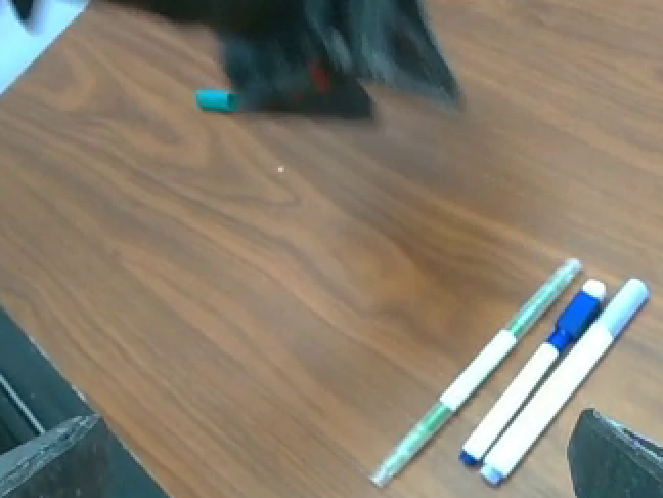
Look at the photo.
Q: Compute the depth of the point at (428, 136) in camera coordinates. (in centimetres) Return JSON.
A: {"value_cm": 50}
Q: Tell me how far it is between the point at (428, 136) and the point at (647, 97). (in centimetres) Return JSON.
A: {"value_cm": 13}
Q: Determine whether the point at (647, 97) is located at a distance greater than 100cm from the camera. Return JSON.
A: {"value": false}
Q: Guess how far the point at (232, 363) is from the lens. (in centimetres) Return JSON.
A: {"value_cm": 47}
